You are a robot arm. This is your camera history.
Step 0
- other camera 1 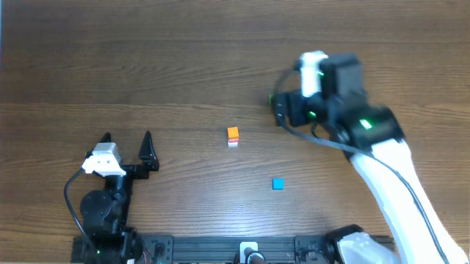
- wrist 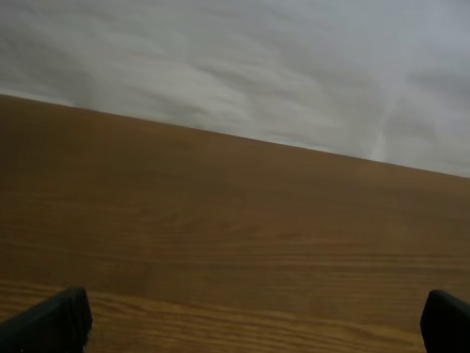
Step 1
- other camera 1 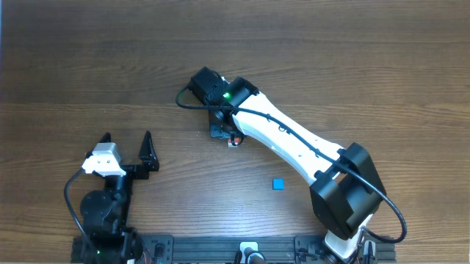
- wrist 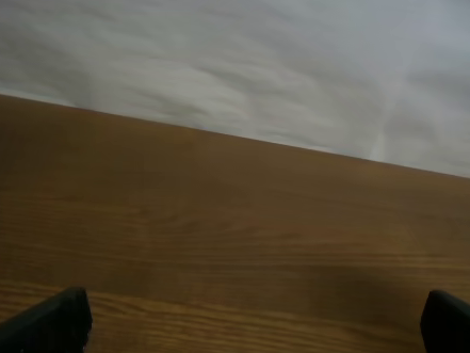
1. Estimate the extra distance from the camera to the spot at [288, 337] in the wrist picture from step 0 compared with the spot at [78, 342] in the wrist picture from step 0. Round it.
19 centimetres
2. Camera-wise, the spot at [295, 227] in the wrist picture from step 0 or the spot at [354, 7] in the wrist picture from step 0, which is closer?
the spot at [295, 227] in the wrist picture from step 0
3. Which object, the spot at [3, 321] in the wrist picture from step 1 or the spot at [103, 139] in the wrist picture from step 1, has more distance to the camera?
the spot at [103, 139] in the wrist picture from step 1
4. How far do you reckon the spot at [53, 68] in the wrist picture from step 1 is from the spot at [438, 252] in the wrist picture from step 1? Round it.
66 centimetres
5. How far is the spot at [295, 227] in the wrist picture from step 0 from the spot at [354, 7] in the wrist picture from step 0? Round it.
36 centimetres
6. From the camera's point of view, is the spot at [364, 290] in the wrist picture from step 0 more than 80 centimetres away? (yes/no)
no
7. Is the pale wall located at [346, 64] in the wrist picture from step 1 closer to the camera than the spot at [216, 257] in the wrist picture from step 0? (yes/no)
no
